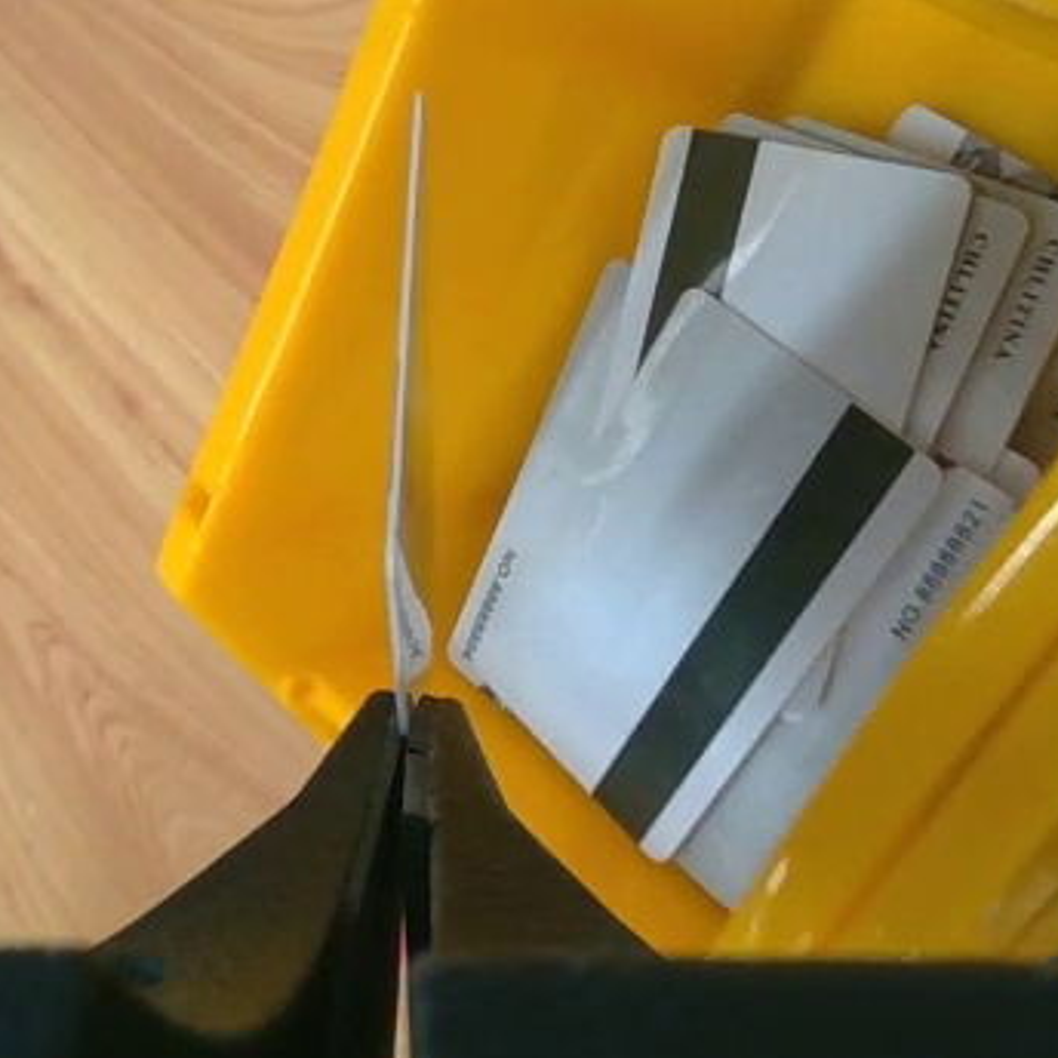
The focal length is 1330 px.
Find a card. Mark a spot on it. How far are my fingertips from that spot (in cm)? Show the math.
Where the fingertips would meet: pixel (417, 730), depth: about 14.9 cm
Card: pixel (650, 616), depth: about 22.7 cm
Forward = object depth - fingertip depth = 22.7 - 14.9 = 7.8 cm
Right of the fingertips: about 3.7 cm
Down from the fingertips: about -0.9 cm
Straight-line distance = sqrt(forward^2 + right^2 + down^2) = sqrt(7.8^2 + 3.7^2 + (-0.9)^2) = 8.7 cm
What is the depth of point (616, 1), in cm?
18.9
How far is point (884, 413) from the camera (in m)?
0.196
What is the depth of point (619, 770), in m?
0.232
